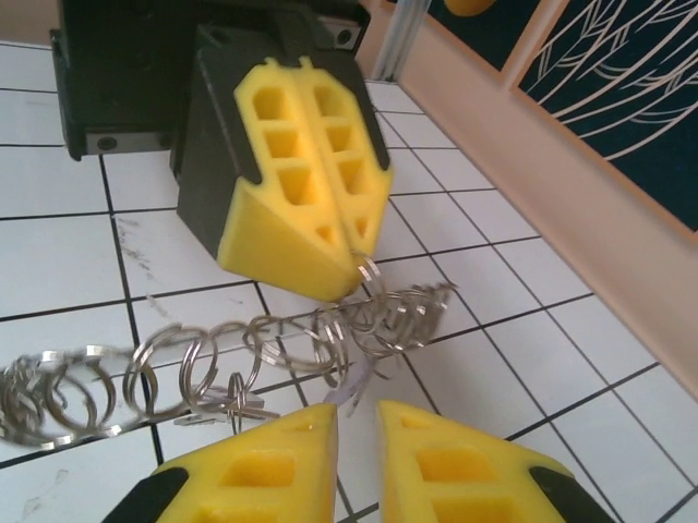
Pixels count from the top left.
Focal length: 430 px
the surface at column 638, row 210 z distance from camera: 50.7cm
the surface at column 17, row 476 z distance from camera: 23.3cm
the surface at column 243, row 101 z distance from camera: 10.9cm
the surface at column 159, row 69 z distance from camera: 12.4cm
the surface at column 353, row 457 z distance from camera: 29.8cm
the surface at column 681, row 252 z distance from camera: 47.6cm
